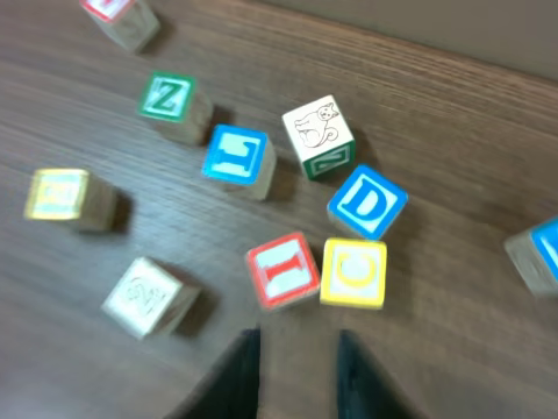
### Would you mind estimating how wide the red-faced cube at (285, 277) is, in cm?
about 3 cm

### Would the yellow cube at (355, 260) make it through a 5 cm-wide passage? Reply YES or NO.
YES

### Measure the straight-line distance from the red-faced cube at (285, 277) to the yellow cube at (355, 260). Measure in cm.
about 3 cm

